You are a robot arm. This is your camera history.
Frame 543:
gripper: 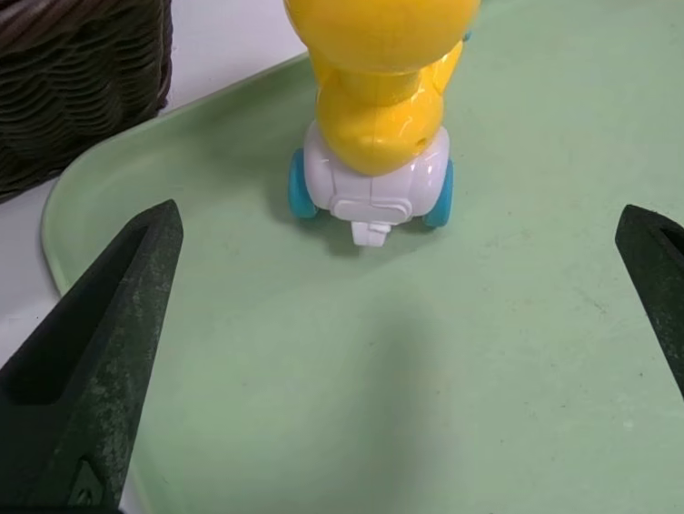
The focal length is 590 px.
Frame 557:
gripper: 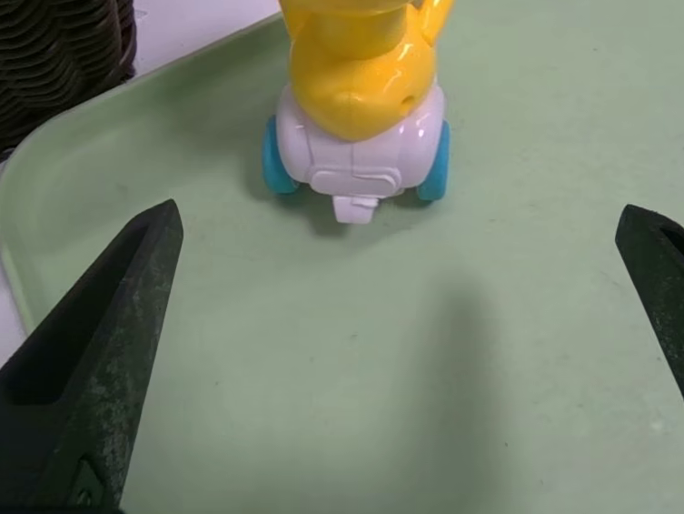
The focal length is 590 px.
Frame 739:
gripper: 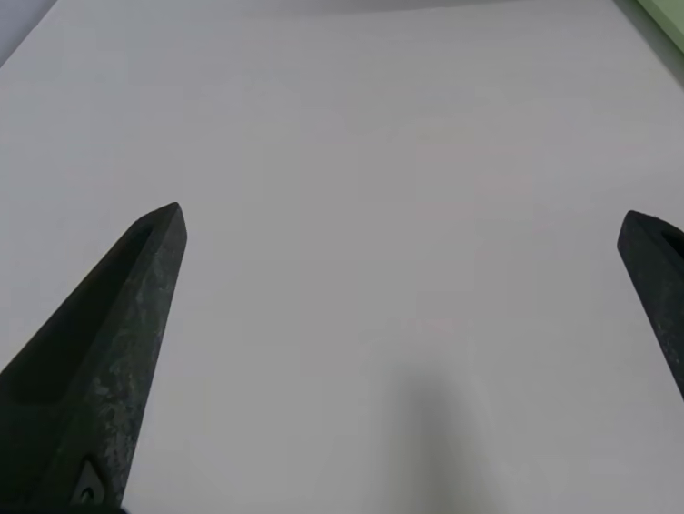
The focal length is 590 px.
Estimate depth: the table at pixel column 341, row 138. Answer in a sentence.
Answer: The estimated depth of the table at pixel column 341, row 138 from the camera is 30.2 centimetres.
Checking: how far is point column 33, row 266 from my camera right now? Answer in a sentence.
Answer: From the look of it, point column 33, row 266 is 25.8 centimetres from the camera.
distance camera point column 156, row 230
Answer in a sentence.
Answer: Relative to the camera, point column 156, row 230 sits at a depth of 11.0 centimetres.
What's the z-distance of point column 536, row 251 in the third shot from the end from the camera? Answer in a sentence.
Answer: The scene depth at point column 536, row 251 in the third shot from the end is 21.0 centimetres.
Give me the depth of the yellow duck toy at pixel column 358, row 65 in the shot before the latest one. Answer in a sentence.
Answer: The distance from the camera to the yellow duck toy at pixel column 358, row 65 in the shot before the latest one is 14.7 centimetres.
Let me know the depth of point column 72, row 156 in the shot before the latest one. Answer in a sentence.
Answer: The z-distance from the camera to point column 72, row 156 in the shot before the latest one is 20.5 centimetres.
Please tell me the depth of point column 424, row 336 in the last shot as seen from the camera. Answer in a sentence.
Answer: The scene depth at point column 424, row 336 in the last shot is 21.2 centimetres.
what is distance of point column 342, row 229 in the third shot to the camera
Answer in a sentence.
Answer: In camera coordinates, point column 342, row 229 in the third shot has a depth of 25.4 centimetres.
